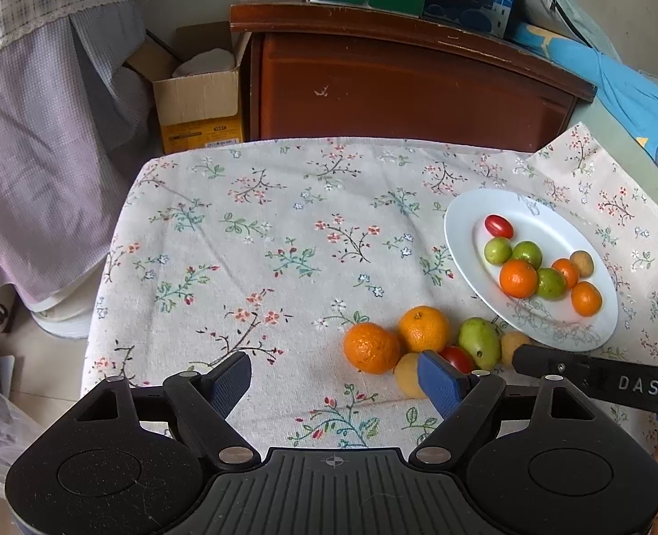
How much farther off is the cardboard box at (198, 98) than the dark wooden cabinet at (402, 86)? about 2.9 inches
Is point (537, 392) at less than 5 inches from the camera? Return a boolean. true
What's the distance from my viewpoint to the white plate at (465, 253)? about 10.4 inches
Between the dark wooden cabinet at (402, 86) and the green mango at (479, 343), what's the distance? about 11.1 inches
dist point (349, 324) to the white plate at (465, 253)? about 4.7 inches
